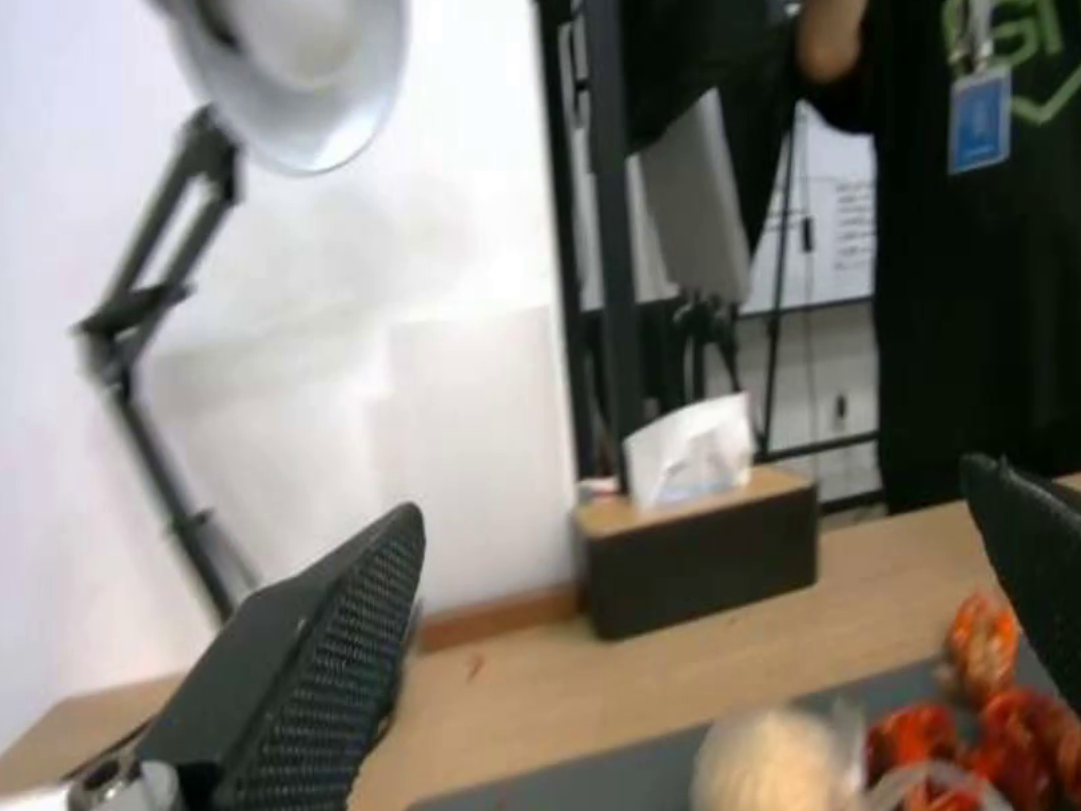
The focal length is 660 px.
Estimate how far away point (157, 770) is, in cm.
6.7
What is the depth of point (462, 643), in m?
0.626
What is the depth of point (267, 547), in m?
0.631
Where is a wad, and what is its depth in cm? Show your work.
Location: (768, 792)
Endpoints: (690, 802), (864, 789)
Size in pixels = sqrt((864 - 690)**2 + (802 - 789)**2) = 174 px
Physical size ~ 9.3 cm
Depth = focal length * physical size / size in pixels = 660 * 9.3 / 174 = 35.3 cm
